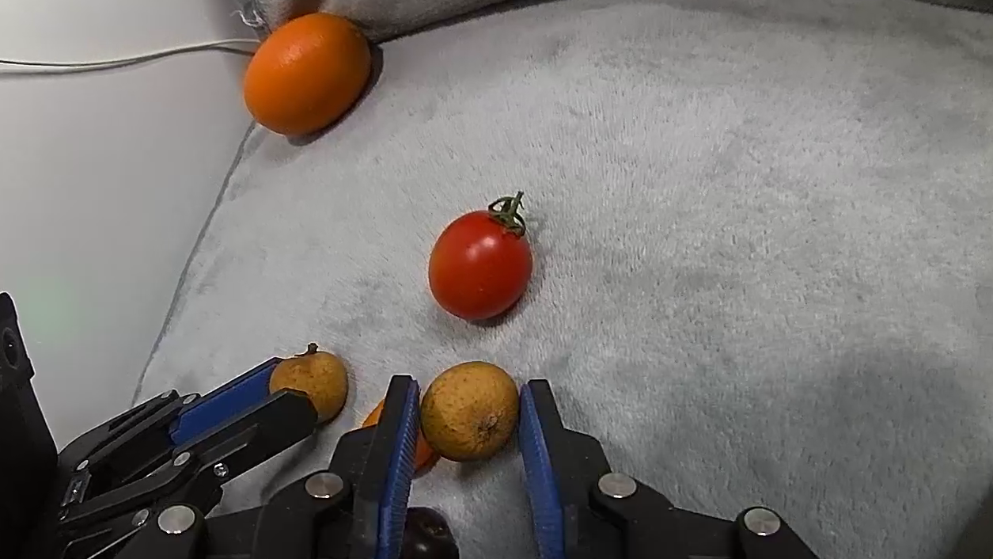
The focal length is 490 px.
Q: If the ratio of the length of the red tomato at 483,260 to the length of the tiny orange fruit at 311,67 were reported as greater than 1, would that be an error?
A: yes
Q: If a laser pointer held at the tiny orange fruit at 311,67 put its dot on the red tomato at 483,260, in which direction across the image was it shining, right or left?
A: right
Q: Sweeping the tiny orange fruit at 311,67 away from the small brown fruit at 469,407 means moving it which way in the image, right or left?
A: left
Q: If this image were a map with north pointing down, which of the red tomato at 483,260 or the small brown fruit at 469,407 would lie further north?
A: the small brown fruit
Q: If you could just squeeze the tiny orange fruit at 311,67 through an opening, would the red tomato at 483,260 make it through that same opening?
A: yes
